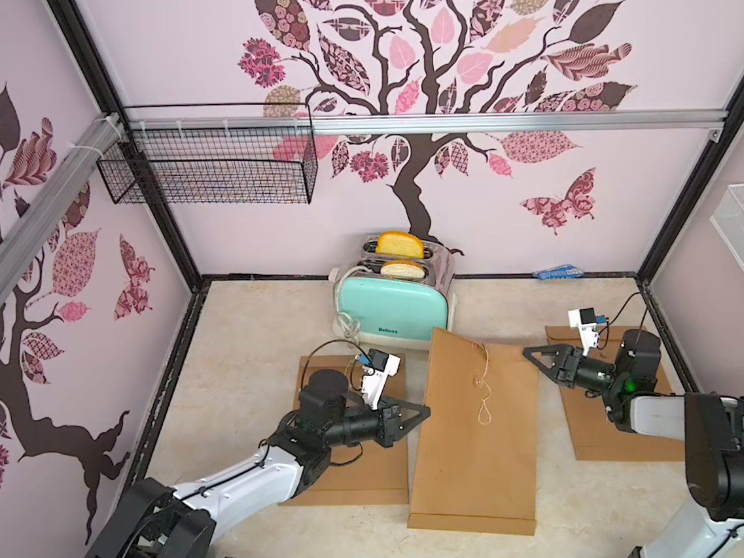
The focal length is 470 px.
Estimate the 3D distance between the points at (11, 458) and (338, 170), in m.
0.775
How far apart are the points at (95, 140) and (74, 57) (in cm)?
14.1
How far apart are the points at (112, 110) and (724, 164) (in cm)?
121.7
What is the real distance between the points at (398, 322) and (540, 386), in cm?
32.8
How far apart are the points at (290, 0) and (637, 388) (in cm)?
86.3
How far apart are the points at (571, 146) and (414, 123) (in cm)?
34.2
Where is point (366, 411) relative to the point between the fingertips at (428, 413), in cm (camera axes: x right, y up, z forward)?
-10.0, 1.4, -6.0
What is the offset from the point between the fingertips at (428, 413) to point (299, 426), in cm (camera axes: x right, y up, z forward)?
-19.4, 0.2, -11.3
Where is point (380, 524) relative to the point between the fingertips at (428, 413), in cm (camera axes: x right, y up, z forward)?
-8.3, -20.9, 5.1
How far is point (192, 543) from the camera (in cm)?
42.9
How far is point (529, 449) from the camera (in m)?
0.880
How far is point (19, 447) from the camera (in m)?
0.704
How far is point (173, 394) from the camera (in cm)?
102.2
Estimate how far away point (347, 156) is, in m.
1.024
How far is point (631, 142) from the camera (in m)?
1.004
